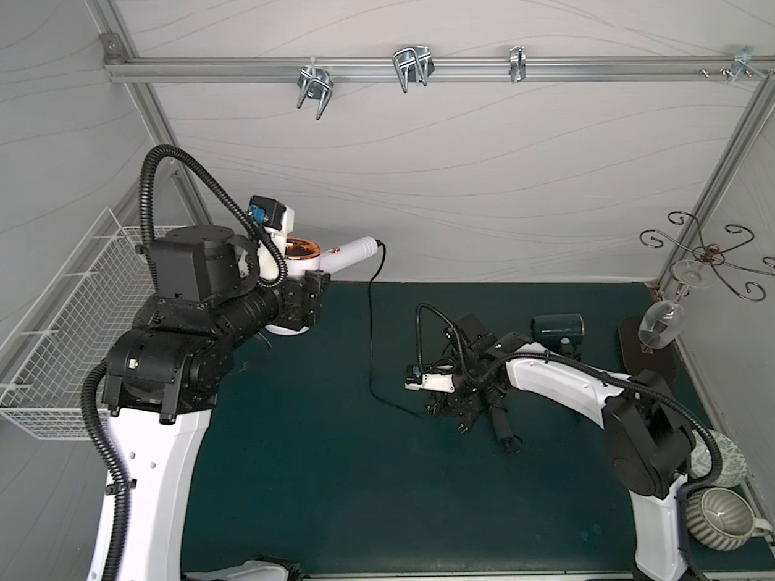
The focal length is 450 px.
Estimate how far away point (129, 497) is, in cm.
35.9
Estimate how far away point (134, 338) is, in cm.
38.1
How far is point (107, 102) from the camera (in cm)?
79.3
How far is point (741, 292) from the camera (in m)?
0.774
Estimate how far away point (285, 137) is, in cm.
94.0
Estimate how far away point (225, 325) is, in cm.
43.7
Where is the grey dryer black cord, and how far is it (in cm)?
(465, 428), 95.5 cm
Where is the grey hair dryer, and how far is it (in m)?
(495, 391), 0.977 m
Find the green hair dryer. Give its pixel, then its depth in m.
(572, 325), 1.065 m
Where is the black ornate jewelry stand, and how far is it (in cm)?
(705, 267), 85.2 cm
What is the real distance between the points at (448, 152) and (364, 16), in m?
0.302
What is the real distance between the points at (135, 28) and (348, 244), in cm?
57.2
